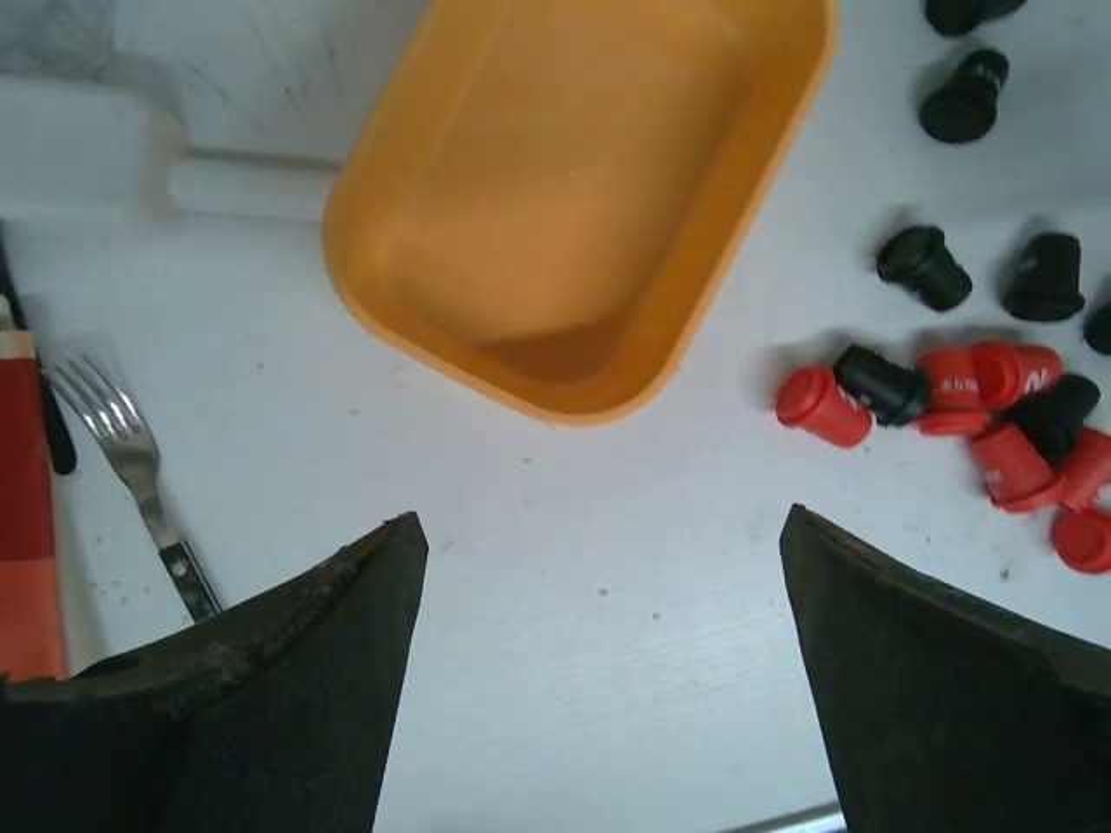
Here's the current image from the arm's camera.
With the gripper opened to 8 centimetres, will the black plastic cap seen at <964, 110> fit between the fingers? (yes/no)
yes

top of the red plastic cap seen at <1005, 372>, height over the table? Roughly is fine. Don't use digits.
three centimetres

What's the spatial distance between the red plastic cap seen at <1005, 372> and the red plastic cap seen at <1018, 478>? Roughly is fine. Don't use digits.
six centimetres

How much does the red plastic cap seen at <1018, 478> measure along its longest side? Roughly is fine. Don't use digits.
five centimetres

